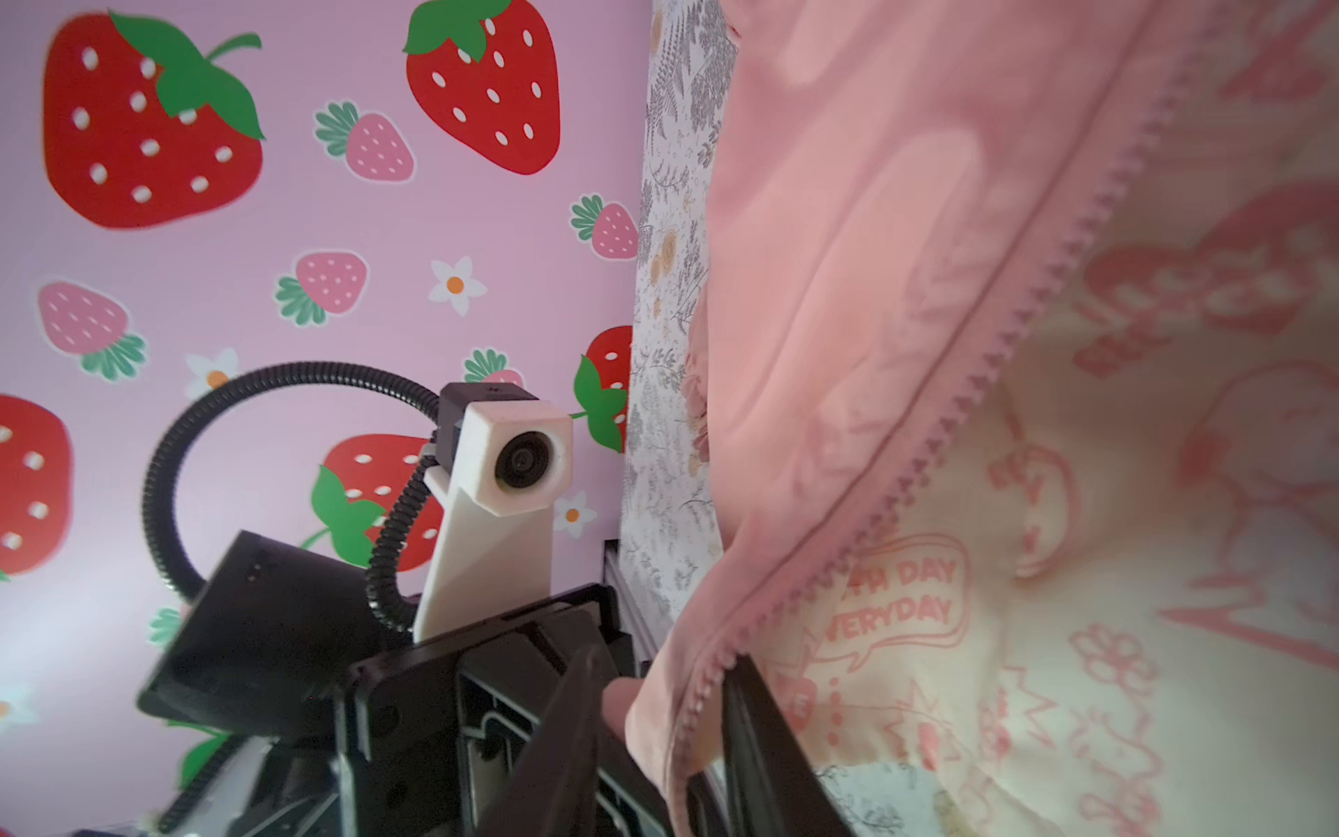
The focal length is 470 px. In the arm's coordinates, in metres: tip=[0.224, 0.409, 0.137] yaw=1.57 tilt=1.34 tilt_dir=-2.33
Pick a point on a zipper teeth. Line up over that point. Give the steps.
Zipper teeth: pixel (708, 675)
Where the gripper would land: (1028, 639)
Offset right in the picture ≈ 0.014 m, ignoring height (the point only appears left of the landing spot because of the viewpoint)
Offset up in the picture ≈ 0.002 m
Picture right, in the arm's axes = (cos(yaw), sin(yaw)) = (cos(1.57), sin(1.57)) = (0.001, 1.000)
Picture up, in the arm's axes = (-sin(yaw), cos(yaw)) = (-1.000, 0.001)
Move = offset right × picture right + offset up × picture up = 0.014 × (0.001, 1.000) + 0.002 × (-1.000, 0.001) = (-0.002, 0.014) m
New position = tip + move = (0.224, 0.409) + (-0.002, 0.014) = (0.222, 0.423) m
Length of the move = √((-0.002)² + 0.014²) = 0.014 m
Lined up to begin with (within 0.02 m)? 0.014 < 0.02, so yes
